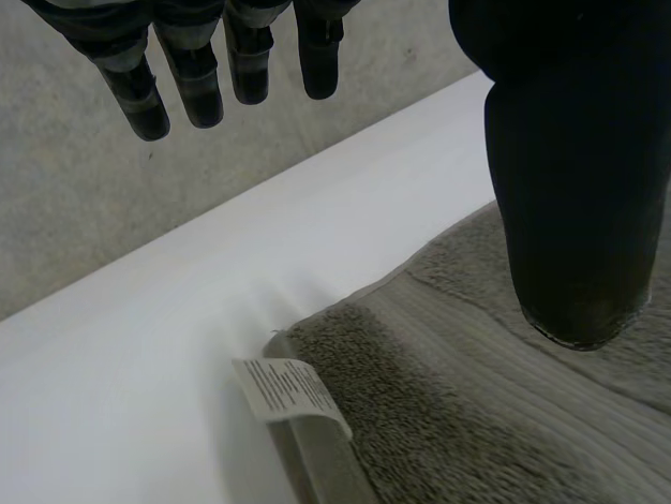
Give a pixel on the cloth, and its distance along the optical axis in inches. Return JSON.
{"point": [442, 426], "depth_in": 7.1}
